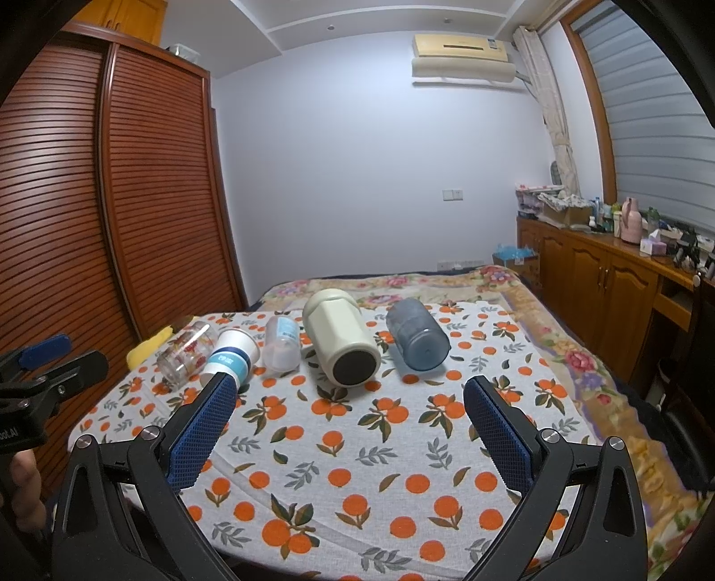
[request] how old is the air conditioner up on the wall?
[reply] Can't tell its age from a photo.
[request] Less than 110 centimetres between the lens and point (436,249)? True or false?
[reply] false
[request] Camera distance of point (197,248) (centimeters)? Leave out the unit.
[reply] 113
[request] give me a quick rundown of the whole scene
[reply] It's a room with several containers lying on a fruit-print cloth, with a floral cover showing around it. There's a reddish-brown louvred wardrobe on the left, and a wooden cabinet with assorted items under a window on the right. Black gripper fingers with blue pads show in the foreground, and an air conditioner is mounted high on the back wall.
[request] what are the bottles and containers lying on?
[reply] a white cloth with an orange fruit and leaf print
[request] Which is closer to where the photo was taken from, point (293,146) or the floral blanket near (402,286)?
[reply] floral blanket near (402,286)
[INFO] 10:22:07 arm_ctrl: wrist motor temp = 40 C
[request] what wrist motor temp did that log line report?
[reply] It reported 40 C.
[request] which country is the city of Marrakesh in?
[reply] Morocco
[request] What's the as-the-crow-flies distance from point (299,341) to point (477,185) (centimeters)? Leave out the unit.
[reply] 219
